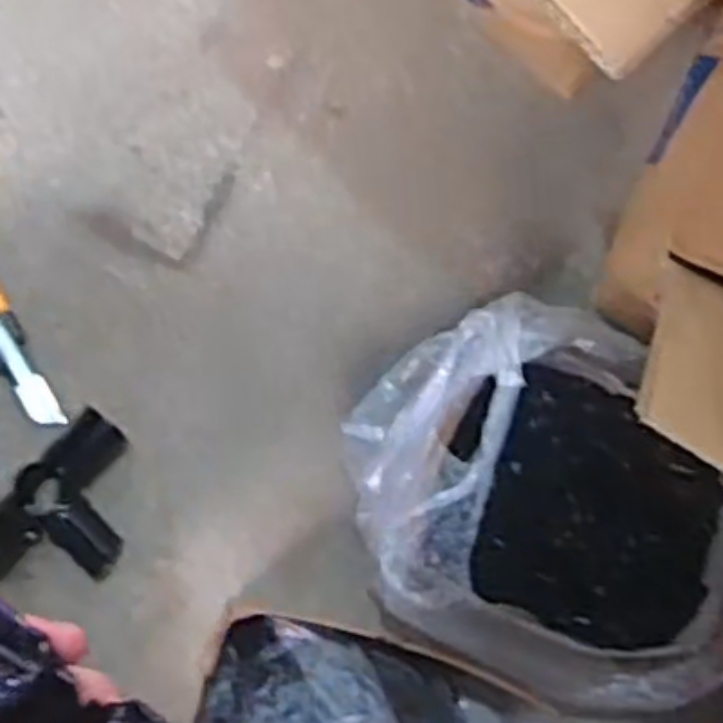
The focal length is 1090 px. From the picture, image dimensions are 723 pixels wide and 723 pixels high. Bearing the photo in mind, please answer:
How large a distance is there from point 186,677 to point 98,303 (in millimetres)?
263

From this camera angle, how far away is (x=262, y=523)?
0.76 m

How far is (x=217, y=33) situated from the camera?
2.645 feet

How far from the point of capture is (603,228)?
31.46 inches

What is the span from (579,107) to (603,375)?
0.756 ft

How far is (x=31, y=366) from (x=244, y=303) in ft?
0.52

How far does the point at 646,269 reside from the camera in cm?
70.3

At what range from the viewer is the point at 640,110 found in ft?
2.68

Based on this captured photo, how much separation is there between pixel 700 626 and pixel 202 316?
0.38 metres

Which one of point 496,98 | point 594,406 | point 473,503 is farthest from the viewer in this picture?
point 496,98

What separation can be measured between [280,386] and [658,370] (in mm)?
272

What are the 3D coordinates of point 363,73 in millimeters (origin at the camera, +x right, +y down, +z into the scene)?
(0, -218, 818)

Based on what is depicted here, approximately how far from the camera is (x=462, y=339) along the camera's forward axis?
2.243 feet

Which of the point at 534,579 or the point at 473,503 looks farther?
the point at 534,579

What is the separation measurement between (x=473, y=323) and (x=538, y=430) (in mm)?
100

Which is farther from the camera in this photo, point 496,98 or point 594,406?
point 496,98

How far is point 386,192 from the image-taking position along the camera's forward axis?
0.81 metres

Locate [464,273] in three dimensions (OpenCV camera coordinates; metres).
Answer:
(0.072, -0.065, 0.800)

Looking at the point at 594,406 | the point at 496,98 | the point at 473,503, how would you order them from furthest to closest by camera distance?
the point at 496,98 > the point at 594,406 > the point at 473,503

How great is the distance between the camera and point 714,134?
713 millimetres

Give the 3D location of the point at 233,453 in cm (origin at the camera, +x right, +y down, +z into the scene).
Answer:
(-9.1, 6.4, 76.6)

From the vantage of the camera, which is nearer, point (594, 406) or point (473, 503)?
point (473, 503)

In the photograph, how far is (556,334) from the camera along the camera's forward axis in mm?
684
